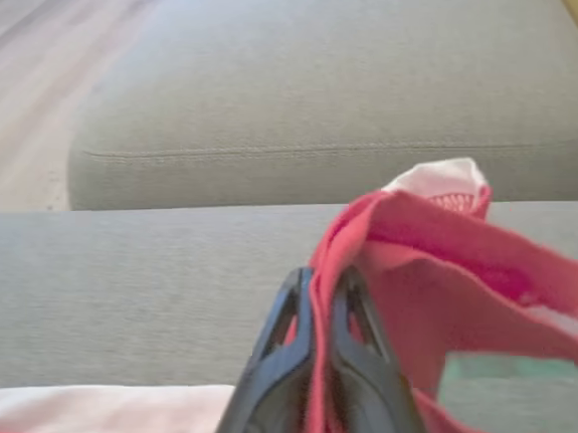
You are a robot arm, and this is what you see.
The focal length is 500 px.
- Any idea how far point x=67, y=53 is from point x=230, y=92?
A: 634 mm
B: 302 mm
C: 1330 mm
- C
- Any idea how far point x=510, y=86 is from point x=292, y=257?
A: 285 mm
B: 157 mm
C: 518 mm
D: 941 mm
- A
- Any idea how far point x=106, y=217 is from point x=207, y=23?
A: 528 mm
B: 341 mm
C: 220 mm
D: 816 mm
- B
- Which of the two, point x=510, y=86 or point x=67, y=53, is further from the camera?
A: point x=510, y=86
B: point x=67, y=53
- B
